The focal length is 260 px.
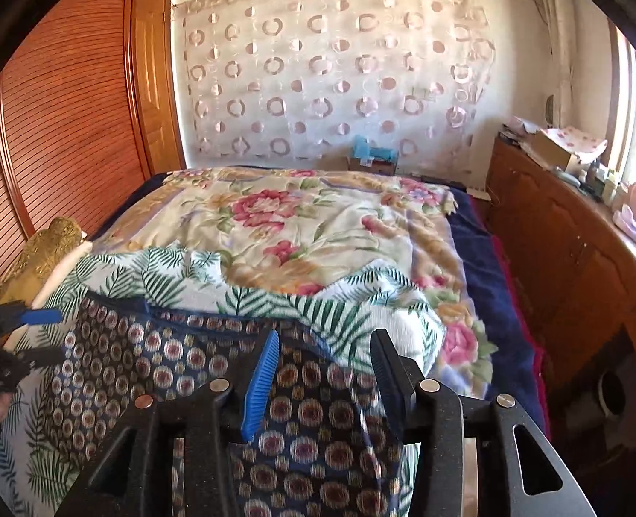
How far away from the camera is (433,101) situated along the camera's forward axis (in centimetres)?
136.3

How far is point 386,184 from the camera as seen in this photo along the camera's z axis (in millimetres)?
1091

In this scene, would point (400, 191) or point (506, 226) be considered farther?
point (506, 226)

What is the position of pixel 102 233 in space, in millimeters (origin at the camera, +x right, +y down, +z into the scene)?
(-797, -101, 733)

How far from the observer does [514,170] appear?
1195 mm

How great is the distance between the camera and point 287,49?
1320 millimetres

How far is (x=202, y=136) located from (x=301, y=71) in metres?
0.936

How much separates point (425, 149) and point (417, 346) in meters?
1.687

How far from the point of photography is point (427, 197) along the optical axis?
1028 millimetres

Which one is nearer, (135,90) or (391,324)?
(391,324)

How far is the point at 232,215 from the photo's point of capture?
95.1 cm

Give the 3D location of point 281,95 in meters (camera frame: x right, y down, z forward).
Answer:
(-0.254, -1.109, 1.542)

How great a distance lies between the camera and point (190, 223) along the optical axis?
2.938 feet

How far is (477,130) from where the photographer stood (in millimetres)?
1407

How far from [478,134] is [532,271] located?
1.001 meters

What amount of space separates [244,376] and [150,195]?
3.961ft

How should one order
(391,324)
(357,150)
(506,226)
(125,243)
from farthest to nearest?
(357,150)
(506,226)
(125,243)
(391,324)

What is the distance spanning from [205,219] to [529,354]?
1.111 meters

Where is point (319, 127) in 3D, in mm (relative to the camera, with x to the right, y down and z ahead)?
(5, -893, 1662)

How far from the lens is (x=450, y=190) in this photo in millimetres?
1090

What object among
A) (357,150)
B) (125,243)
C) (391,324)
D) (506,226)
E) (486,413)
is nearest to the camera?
(486,413)

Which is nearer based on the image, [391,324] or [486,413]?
[486,413]

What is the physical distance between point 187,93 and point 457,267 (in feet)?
6.987
